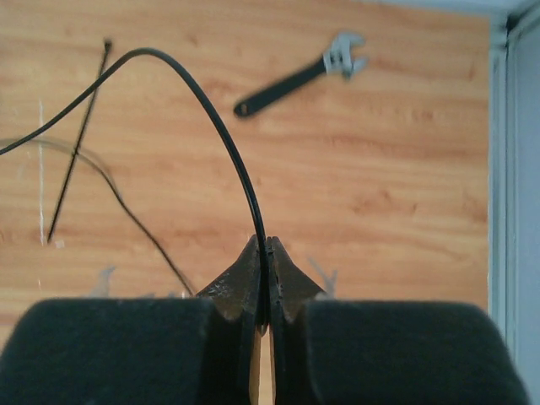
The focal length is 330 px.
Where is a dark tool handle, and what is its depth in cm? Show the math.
Position in the image: (261, 99)
Endpoints: (235, 114), (323, 63)
Span in pixels = sqrt((323 - 235)^2 + (114 - 63)^2) = 102 px
True span: about 13.0 cm
Depth = focal length * true span / span in pixels = 330 * 13.0 / 102 = 42.1 cm
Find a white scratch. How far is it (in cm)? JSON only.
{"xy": [40, 148], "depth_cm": 37.7}
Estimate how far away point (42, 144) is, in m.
0.378
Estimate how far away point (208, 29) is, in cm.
41.2
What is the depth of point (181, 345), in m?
0.031
